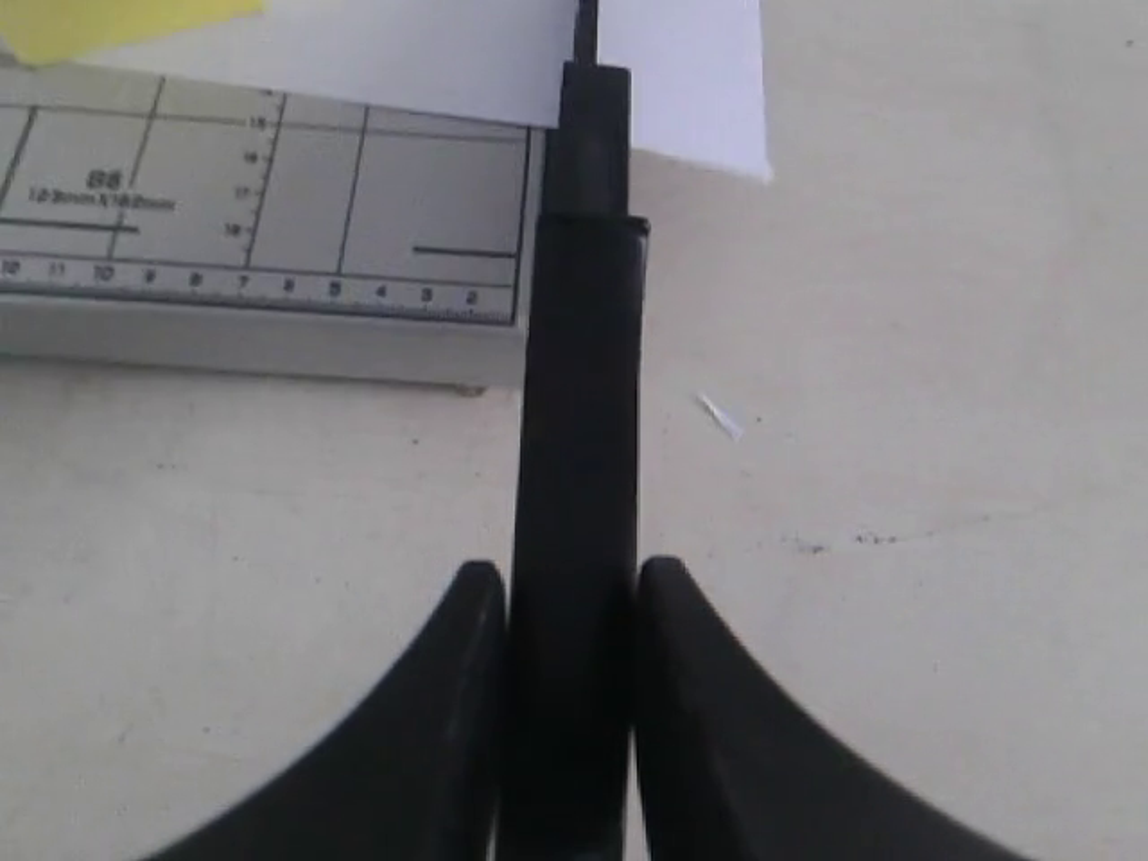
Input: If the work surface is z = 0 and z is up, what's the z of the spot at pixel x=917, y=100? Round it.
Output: About 0 in
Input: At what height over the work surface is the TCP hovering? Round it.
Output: About 4 in
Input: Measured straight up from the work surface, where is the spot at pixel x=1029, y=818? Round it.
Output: About 0 in
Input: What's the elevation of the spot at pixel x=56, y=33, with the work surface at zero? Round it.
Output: About 2 in
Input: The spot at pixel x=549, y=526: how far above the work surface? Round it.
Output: About 4 in
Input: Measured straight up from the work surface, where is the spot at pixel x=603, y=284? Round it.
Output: About 4 in
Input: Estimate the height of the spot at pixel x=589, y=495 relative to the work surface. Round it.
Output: About 4 in
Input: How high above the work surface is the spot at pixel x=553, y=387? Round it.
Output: About 4 in
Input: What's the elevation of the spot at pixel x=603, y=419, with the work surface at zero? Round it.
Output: About 4 in
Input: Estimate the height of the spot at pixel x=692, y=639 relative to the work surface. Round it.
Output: About 5 in
